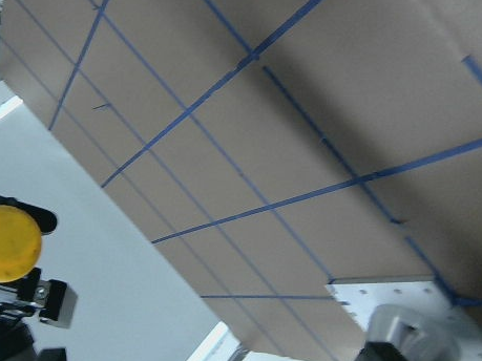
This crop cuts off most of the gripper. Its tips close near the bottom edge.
Question: Along the approach vector, what's the offset from the TCP to the yellow button at (1, 237)? Answer in mm. Roughly is fine. Return JSON.
Answer: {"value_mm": 81}

Question: teleop check: sideways distance from claw to the yellow button at (1, 237)? Answer in mm. Roughly is fine. Return JSON. Count right as positive.
Answer: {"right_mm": -98}

Question: In the tool frame, where vertically is the yellow button at (1, 237) compared with the gripper's line of pointing? Answer in mm. Roughly is fine. Return JSON. Positive means up.
Answer: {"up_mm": 21}

